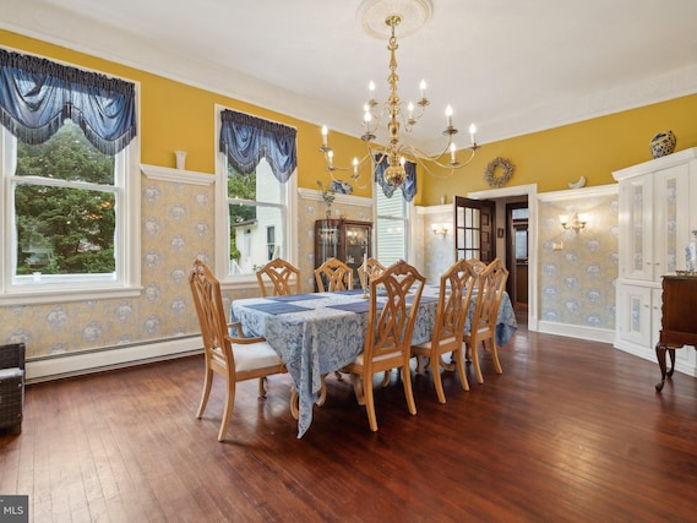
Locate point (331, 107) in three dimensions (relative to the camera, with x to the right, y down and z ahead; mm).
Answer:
(-255, -2233, 5404)

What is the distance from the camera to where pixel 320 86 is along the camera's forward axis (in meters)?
4.72

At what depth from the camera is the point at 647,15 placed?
3.38 m

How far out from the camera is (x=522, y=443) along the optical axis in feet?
7.49

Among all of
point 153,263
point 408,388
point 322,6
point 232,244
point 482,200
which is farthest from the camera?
point 482,200

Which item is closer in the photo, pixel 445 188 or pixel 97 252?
pixel 97 252

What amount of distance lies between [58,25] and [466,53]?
3.86 m

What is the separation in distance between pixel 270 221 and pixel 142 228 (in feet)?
5.13

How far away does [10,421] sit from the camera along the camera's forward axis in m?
2.26

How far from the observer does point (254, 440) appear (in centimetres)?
228

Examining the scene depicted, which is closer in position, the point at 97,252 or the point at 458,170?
the point at 97,252

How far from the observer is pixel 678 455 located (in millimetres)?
2181

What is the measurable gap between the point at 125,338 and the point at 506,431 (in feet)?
11.4

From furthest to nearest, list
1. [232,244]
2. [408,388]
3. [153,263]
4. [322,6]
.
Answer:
[232,244]
[153,263]
[322,6]
[408,388]

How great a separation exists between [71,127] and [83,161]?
306 mm

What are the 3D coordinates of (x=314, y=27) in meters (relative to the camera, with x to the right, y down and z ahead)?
(-0.32, -2.17, 3.46)

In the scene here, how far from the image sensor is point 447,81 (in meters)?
4.58

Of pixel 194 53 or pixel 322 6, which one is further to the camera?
pixel 194 53

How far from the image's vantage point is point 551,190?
18.1 feet

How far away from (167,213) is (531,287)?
509cm

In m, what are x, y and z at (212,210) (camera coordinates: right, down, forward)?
(-1.57, -0.59, 4.26)

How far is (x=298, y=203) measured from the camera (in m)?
5.05

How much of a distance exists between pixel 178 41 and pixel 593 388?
5039 mm
